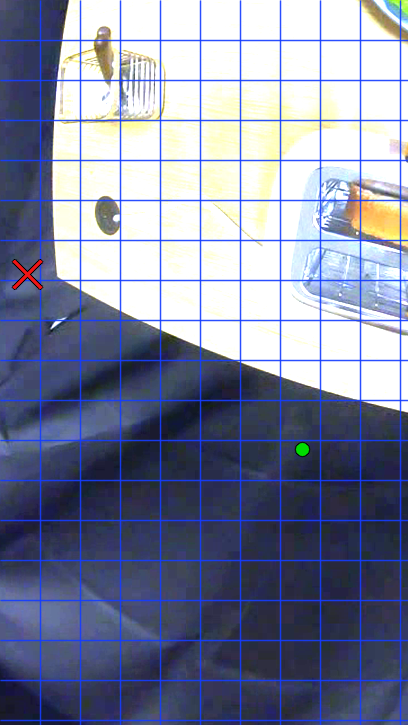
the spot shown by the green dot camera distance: 0.706 meters
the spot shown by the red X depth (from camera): 0.739 meters
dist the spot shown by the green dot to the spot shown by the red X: 0.756 meters
